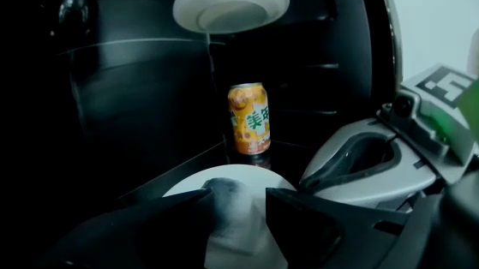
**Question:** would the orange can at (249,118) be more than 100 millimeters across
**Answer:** No.

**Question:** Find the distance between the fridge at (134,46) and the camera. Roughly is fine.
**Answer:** 161 millimeters.

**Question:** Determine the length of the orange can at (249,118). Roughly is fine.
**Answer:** 114 millimeters.

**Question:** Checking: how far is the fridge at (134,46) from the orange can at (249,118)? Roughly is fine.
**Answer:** 234 millimeters.

